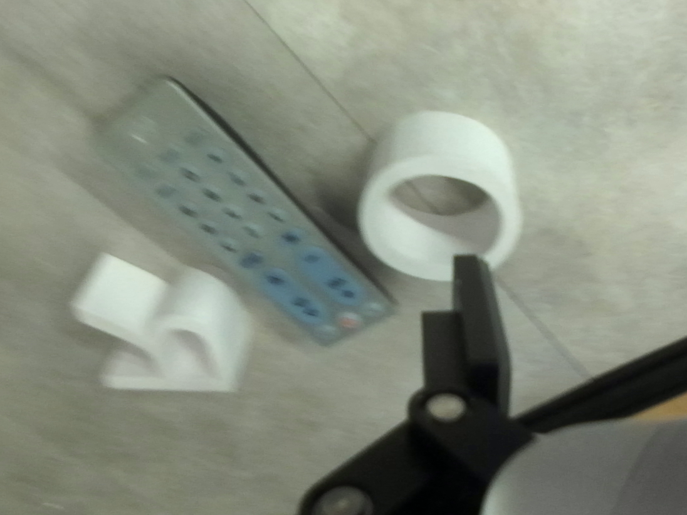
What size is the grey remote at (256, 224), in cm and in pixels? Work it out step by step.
True size ≈ 14.8 cm
Edge pixels: (127, 105), (366, 326)
Size in the image = √((366 - 127)² + (326 - 105)²) = 326 px
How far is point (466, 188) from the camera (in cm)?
31.3
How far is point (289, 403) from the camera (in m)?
0.408
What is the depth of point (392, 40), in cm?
27.1
